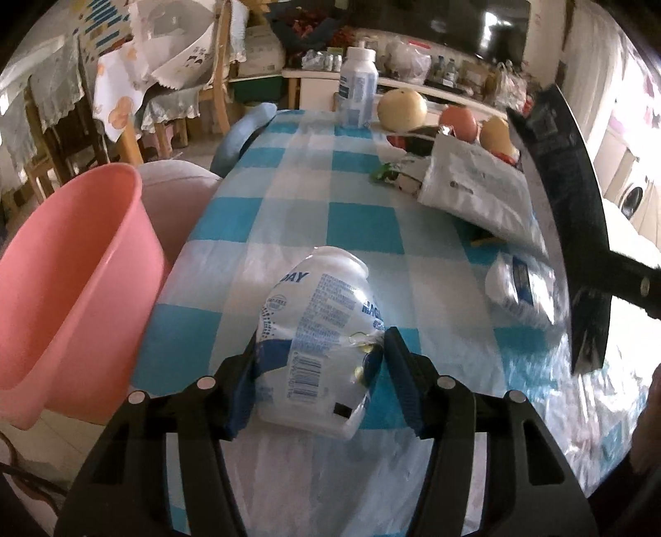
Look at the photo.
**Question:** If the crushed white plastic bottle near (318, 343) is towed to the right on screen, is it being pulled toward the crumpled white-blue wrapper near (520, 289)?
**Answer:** Yes

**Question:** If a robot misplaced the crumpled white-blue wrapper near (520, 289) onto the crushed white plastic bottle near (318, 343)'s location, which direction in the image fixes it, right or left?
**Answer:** Right

